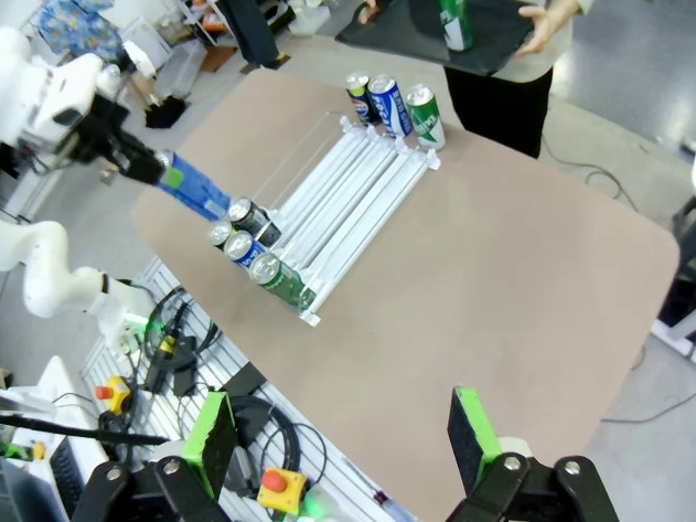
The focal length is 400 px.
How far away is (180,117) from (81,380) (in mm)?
2414

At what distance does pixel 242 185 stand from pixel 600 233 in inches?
29.45

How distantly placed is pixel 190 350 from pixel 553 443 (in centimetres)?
82.0

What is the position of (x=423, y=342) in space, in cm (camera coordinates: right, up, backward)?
(11.6, -12.5, -60.3)

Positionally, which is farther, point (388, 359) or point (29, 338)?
point (29, 338)

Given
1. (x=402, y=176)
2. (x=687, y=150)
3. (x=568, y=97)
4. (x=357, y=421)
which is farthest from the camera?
(x=568, y=97)

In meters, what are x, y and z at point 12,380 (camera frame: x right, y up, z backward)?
(-2.982, -1.026, -2.546)

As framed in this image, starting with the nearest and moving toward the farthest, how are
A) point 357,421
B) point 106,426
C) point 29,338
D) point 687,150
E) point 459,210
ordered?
point 357,421 < point 459,210 < point 106,426 < point 687,150 < point 29,338

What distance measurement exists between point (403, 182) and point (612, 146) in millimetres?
1432

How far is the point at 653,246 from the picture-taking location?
1.710ft

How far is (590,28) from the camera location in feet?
6.136

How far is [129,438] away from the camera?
67.2cm

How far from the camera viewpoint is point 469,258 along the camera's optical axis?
24.85 inches

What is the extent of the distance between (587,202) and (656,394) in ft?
3.504

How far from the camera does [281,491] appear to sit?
0.643 meters

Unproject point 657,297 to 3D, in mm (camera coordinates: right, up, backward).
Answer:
(481, -53, -490)

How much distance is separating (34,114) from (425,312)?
590mm

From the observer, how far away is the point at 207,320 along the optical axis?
37.62 inches

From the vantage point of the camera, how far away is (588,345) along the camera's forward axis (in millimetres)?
508

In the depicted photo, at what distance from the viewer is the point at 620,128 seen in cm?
155.1

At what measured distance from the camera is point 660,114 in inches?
58.95

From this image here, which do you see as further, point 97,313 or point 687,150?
point 687,150

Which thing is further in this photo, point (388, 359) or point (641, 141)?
point (641, 141)
